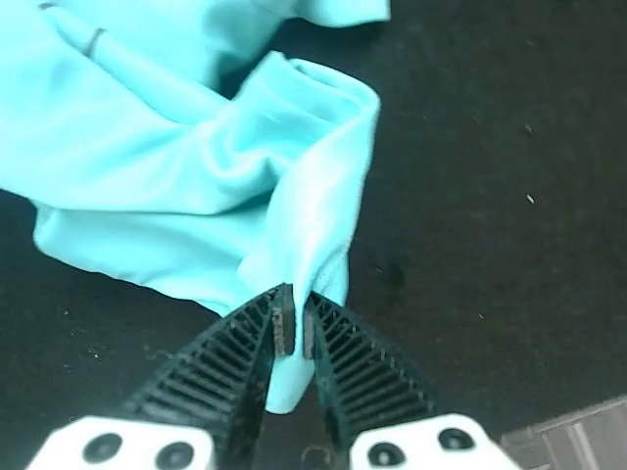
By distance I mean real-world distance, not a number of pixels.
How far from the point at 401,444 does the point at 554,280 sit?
0.513ft

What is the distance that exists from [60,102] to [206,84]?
0.188ft

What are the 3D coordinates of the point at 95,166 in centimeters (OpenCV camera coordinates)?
(-9.0, -2.7, 17.5)

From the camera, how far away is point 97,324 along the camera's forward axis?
0.226 m

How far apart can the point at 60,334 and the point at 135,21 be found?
0.161m

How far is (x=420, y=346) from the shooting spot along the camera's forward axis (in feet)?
0.724

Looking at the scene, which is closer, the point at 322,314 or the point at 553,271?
the point at 322,314

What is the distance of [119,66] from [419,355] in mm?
187

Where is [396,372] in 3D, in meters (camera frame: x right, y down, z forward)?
(0.016, 0.030, 0.097)

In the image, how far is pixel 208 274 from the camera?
0.191 metres

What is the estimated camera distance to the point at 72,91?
0.173 m

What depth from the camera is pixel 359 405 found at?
8.8 centimetres

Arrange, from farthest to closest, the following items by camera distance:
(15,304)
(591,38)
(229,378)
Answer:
(15,304) > (591,38) > (229,378)

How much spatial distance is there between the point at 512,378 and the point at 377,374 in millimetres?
159

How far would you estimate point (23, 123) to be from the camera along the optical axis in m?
0.173

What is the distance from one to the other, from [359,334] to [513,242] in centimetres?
11.6

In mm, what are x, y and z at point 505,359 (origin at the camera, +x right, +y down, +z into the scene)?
(90, 62, 221)

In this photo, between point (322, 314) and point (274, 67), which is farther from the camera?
point (274, 67)

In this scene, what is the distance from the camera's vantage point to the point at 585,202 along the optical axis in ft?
0.614

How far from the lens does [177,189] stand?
0.575 ft

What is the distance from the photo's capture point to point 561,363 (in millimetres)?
219

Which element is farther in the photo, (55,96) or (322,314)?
(55,96)

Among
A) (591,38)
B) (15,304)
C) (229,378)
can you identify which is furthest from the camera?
(15,304)
